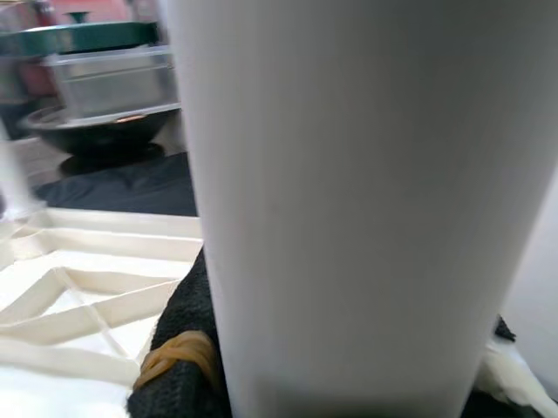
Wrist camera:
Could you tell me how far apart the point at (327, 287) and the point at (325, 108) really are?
0.027 m

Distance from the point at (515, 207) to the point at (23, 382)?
0.325 m

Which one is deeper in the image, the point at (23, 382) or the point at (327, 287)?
the point at (23, 382)

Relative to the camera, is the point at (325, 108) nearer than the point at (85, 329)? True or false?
true

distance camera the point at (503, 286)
0.060 m

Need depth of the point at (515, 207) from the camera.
0.051 m

